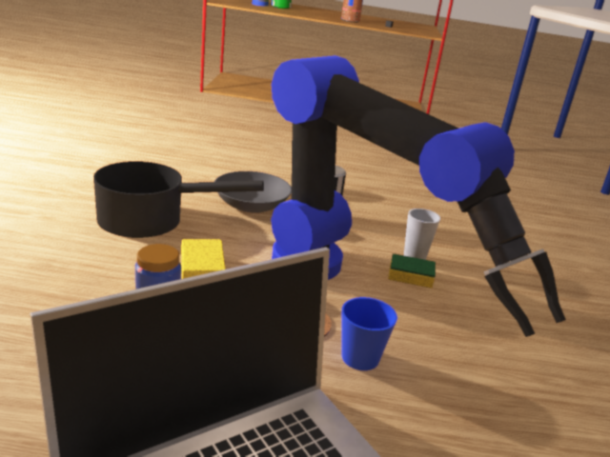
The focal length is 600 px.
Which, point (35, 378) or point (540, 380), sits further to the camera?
point (540, 380)

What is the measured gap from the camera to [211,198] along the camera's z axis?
1.402 m

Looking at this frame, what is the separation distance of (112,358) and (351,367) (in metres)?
0.389

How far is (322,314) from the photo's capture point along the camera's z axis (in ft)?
2.671

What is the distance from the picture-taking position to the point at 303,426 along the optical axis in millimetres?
792

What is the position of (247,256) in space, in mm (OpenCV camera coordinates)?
(-112, 55, 1187)

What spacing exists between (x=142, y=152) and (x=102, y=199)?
44.1 centimetres

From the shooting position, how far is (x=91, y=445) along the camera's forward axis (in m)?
0.680

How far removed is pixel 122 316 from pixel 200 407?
174 mm

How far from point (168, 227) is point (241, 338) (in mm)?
539

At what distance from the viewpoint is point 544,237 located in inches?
56.07

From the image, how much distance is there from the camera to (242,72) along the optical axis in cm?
250.0

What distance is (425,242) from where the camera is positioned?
1203 millimetres

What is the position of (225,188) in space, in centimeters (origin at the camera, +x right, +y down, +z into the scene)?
(-15.8, -8.1, 121.3)

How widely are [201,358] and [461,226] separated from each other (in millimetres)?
875

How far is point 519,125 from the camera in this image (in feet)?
7.589

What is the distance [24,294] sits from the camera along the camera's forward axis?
100.1 cm

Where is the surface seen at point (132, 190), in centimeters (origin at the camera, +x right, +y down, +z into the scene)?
(-37.3, -8.1, 132.5)

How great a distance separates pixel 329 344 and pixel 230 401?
242 mm
